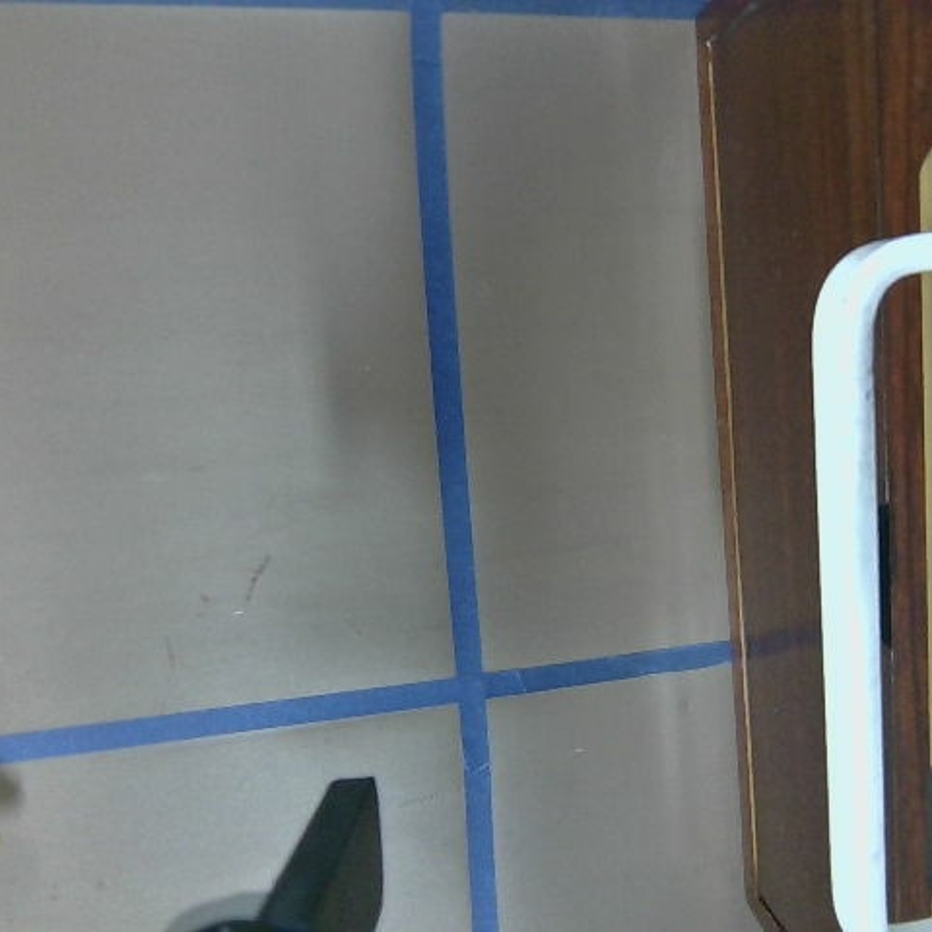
[request] How far must the arm move sideways so the gripper is aligned with the handle at 841,344 (mm)?
[reply] 46 millimetres to the right
[request] Estimate how far from the lens the handle at 841,344 is. Answer in mm.
[reply] 201 millimetres
[request] What's the vertical misalignment between the gripper heading and the handle at 841,344, seen in the wrist cam (mm)?
[reply] 80 millimetres up
